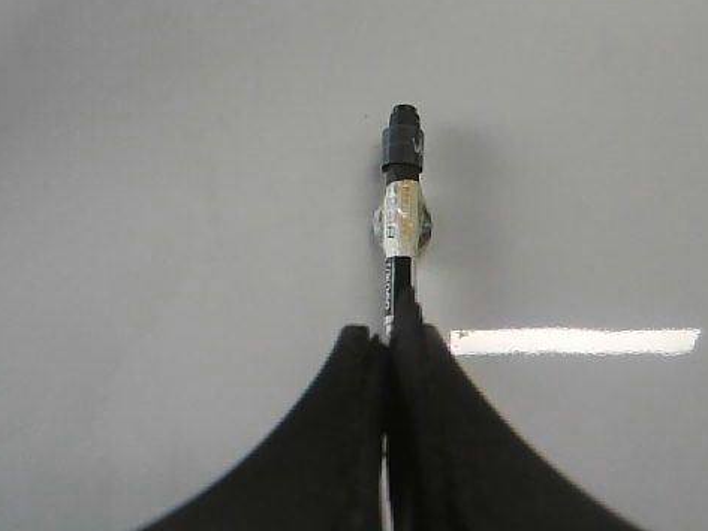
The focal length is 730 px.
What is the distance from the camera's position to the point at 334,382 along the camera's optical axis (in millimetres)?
104

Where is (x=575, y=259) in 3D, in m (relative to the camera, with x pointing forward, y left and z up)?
(0.367, -0.112, 0.003)

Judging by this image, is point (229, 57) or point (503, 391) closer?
point (503, 391)

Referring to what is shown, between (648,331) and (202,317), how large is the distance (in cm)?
22.1

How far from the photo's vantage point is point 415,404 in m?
0.10

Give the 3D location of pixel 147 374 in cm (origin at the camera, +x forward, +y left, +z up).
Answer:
(37.2, 10.1, -5.3)

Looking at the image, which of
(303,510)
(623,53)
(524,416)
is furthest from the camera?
(623,53)

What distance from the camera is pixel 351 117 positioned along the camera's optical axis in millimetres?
387

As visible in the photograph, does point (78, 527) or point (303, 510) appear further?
point (78, 527)

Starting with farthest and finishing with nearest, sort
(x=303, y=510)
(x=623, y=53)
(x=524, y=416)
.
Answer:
(x=623, y=53) → (x=524, y=416) → (x=303, y=510)

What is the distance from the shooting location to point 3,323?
1.248 feet

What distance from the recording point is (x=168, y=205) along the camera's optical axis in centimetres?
38.5

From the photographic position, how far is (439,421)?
0.297 feet

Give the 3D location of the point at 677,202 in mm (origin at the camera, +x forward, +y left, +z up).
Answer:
(368, -165, 32)

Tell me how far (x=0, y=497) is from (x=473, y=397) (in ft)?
1.10

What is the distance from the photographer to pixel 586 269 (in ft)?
1.20

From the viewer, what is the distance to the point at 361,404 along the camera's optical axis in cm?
9.7

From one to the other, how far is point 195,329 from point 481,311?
0.14m

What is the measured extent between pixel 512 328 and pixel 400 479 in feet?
0.89

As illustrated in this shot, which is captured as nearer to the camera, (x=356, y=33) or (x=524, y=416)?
(x=524, y=416)

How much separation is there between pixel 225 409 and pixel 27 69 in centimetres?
21.3

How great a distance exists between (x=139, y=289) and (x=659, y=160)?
0.898 ft

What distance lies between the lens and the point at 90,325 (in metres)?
0.38
